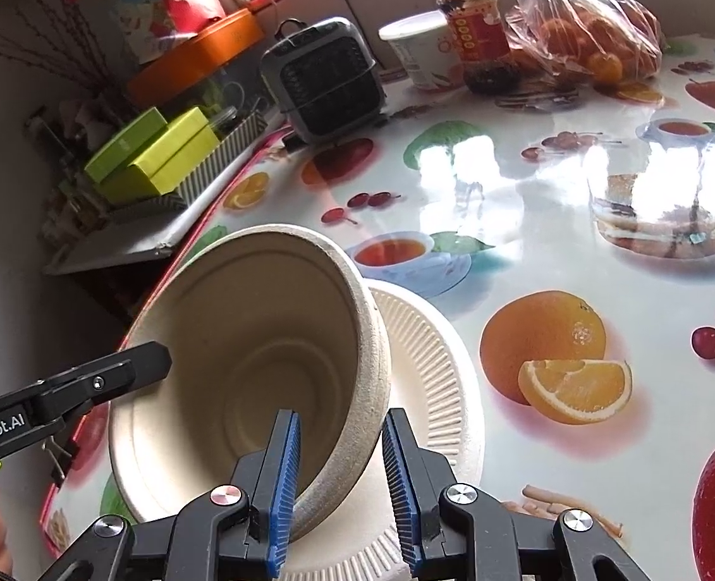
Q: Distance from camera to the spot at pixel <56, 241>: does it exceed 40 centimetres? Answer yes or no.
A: yes
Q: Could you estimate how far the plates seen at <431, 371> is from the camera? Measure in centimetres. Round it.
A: about 16 centimetres
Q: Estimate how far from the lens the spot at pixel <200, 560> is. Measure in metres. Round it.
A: about 0.05 metres
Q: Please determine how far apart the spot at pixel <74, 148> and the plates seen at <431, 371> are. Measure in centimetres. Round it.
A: about 114 centimetres
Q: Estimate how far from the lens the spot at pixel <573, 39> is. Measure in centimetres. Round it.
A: about 30 centimetres
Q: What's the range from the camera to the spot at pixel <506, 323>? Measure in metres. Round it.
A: about 0.19 metres
